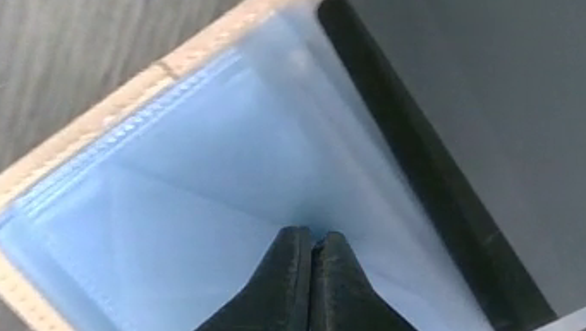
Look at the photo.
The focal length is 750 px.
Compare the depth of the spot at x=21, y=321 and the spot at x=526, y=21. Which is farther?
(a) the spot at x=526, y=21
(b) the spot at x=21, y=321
(b) the spot at x=21, y=321
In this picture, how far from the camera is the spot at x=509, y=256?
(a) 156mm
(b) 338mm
(a) 156mm
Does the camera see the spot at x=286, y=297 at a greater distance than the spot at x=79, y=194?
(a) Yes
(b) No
(b) No
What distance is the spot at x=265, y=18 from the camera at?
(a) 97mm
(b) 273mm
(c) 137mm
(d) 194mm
(c) 137mm
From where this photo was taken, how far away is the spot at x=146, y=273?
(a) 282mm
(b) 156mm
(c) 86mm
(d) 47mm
(b) 156mm
